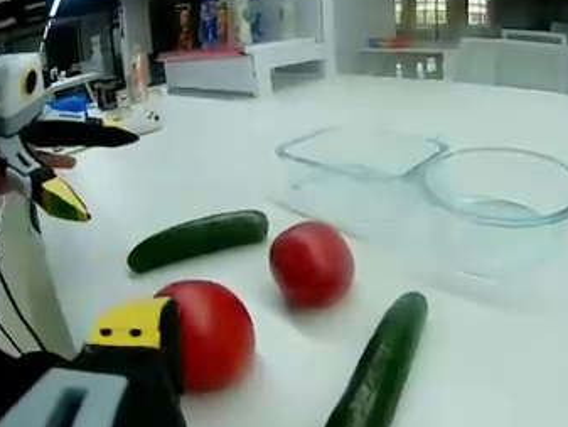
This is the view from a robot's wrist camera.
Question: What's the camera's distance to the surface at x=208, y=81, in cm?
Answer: 127.3

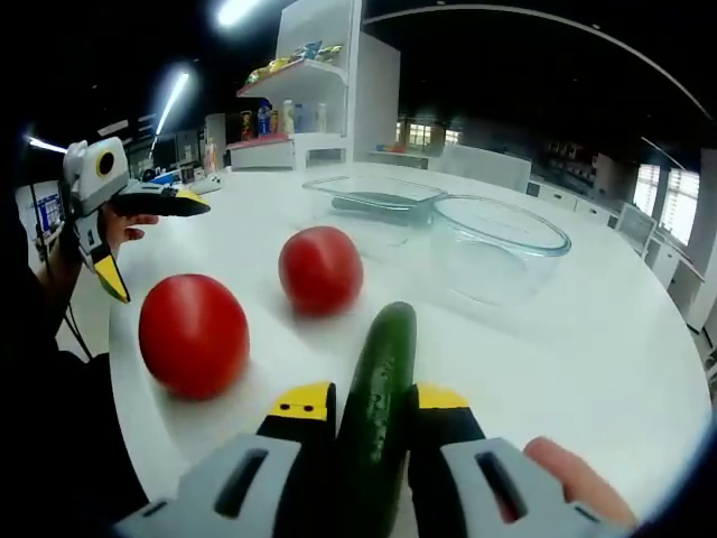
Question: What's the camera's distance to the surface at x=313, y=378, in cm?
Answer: 13.1

